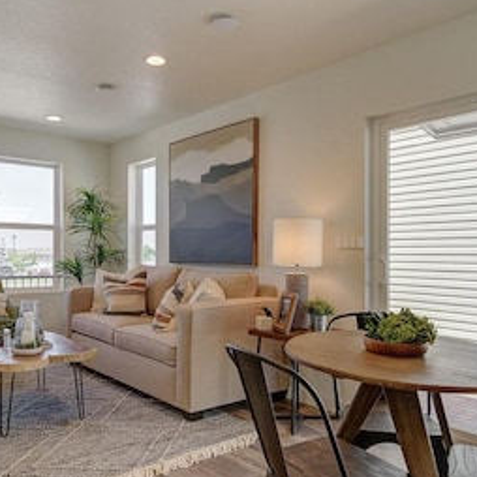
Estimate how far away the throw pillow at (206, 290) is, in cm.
353.9
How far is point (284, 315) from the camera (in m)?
3.082
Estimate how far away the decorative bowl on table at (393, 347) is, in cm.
156.8
